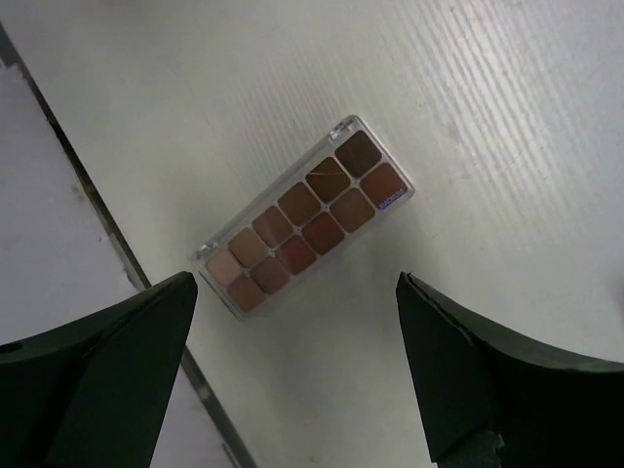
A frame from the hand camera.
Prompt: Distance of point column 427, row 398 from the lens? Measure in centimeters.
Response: Looks like 11.4cm.

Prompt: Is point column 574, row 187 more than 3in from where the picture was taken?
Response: yes

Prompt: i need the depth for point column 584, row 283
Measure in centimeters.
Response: Depth: 18.8cm.

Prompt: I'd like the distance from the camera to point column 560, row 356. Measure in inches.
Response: Estimated at 2.9in.

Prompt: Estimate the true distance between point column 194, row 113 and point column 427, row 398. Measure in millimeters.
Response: Somewhere around 189mm.

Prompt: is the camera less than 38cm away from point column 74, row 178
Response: yes

